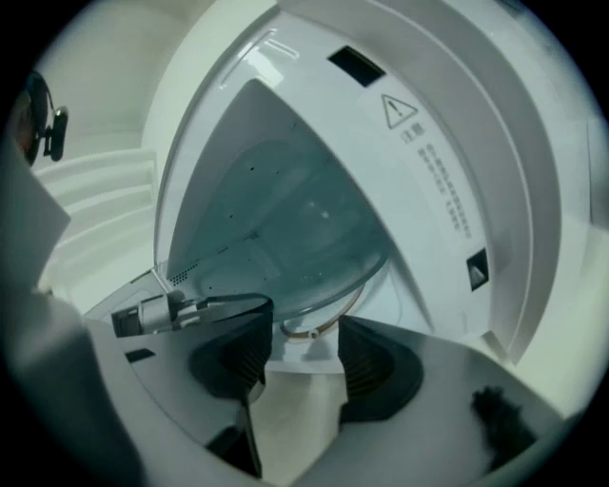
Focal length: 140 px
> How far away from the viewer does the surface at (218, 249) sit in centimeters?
Roughly 28.9 cm.
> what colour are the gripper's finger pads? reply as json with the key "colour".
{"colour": "black"}
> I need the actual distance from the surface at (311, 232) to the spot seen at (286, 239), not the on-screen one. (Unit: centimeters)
About 7.3 cm apart.
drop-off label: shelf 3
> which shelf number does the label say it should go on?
shelf 3
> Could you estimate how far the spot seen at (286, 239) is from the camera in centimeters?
It's roughly 37.5 cm from the lens.
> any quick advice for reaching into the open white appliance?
go in slowly, don't bump the sides
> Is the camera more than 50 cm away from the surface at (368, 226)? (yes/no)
no
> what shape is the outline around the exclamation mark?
a triangle
